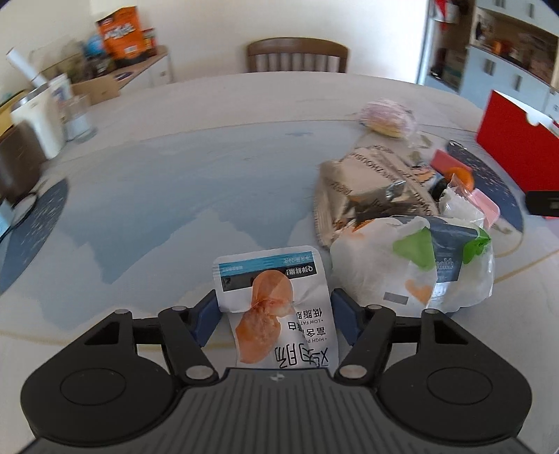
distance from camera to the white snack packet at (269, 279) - 125 millimeters
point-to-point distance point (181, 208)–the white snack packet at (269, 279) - 147 millimeters
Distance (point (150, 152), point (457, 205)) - 355 millimeters
